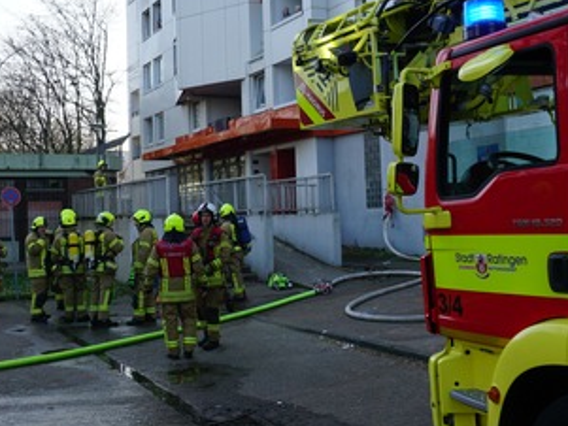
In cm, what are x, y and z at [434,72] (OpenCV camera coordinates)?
(89, -83, 458)

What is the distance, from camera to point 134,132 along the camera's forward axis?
149 ft

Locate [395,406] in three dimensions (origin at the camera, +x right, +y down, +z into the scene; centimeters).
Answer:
(101, 176, 718)

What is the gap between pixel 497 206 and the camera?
4.13m

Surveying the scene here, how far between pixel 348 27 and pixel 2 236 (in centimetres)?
2406

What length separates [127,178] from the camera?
49168mm

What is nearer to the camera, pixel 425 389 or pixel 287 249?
pixel 425 389

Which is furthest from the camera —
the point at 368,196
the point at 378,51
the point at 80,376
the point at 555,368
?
the point at 368,196

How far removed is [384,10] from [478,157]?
3.44m

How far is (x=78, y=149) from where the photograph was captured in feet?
122

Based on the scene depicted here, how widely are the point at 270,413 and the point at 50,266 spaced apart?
838 centimetres

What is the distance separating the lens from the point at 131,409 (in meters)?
7.36

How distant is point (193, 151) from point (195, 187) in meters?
10.1

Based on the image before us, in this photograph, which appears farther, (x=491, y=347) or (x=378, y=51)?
(x=378, y=51)

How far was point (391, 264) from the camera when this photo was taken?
58.0 feet

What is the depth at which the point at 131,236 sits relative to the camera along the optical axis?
811 inches

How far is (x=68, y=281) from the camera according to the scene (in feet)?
44.7

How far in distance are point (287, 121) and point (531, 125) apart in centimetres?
1893

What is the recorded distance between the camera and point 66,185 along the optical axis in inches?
1160

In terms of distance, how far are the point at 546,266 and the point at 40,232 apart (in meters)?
12.3

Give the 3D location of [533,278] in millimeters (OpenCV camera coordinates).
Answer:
(1235, 320, 3933)

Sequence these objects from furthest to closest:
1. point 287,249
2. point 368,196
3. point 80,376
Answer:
1. point 368,196
2. point 287,249
3. point 80,376

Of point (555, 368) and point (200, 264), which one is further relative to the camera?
point (200, 264)
